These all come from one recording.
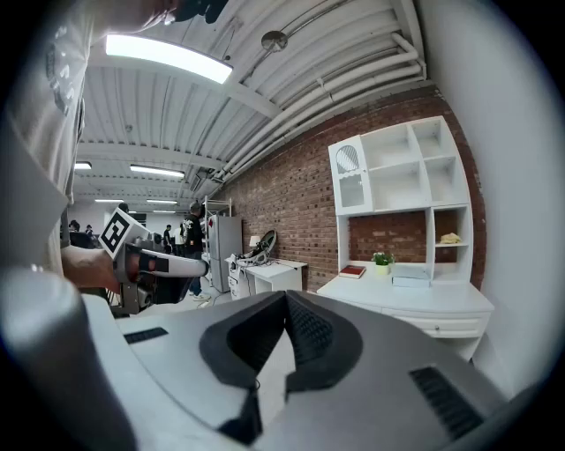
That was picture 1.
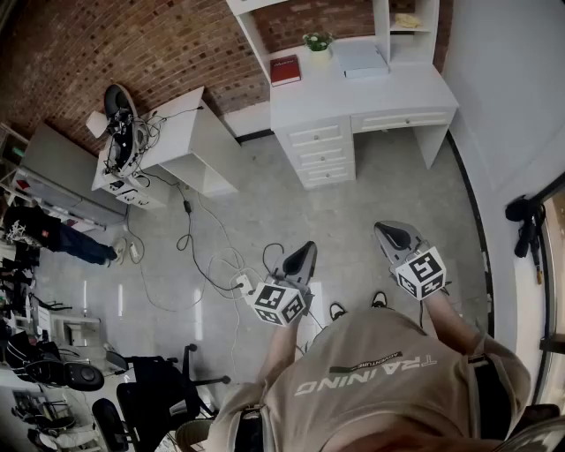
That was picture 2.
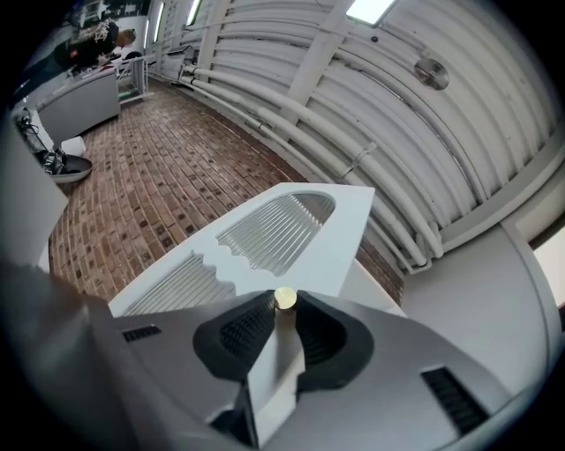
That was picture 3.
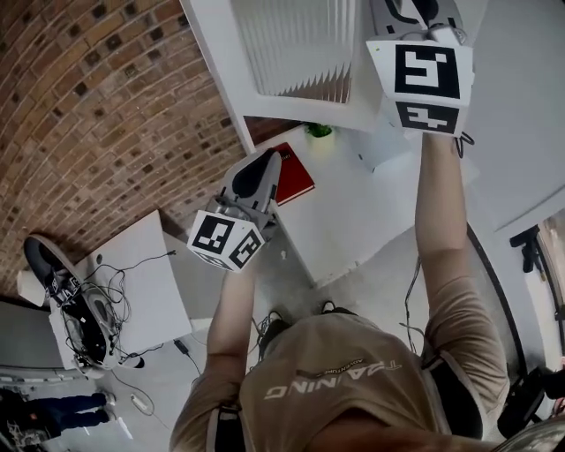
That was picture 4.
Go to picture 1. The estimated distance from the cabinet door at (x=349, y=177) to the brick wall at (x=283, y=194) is 1.1 m.
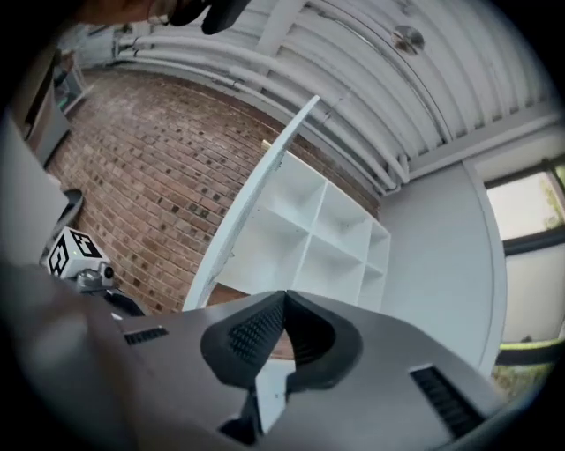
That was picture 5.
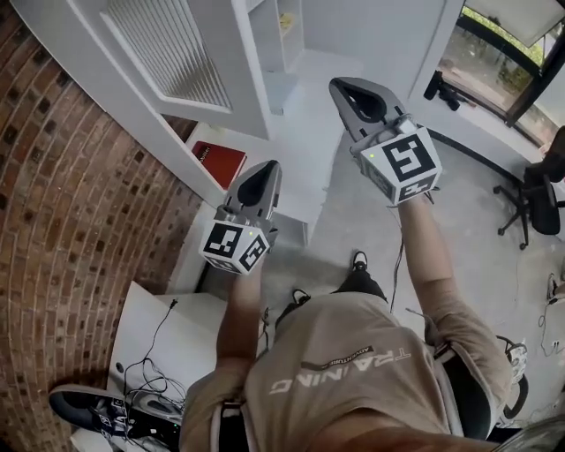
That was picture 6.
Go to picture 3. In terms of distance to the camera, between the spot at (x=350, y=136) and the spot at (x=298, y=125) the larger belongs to the spot at (x=298, y=125).
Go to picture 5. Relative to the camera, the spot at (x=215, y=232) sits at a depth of 0.7 m.
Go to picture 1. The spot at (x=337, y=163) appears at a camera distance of 1.0 m.
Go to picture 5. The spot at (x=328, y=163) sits 1.2 m from the camera.
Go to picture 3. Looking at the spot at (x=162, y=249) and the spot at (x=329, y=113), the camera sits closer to the spot at (x=162, y=249).
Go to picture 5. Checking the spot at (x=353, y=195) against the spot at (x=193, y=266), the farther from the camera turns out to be the spot at (x=353, y=195).
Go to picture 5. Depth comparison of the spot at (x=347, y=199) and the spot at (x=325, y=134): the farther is the spot at (x=325, y=134).
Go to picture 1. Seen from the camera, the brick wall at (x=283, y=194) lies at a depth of 2.0 m.
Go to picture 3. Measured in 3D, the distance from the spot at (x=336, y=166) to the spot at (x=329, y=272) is 0.9 m.
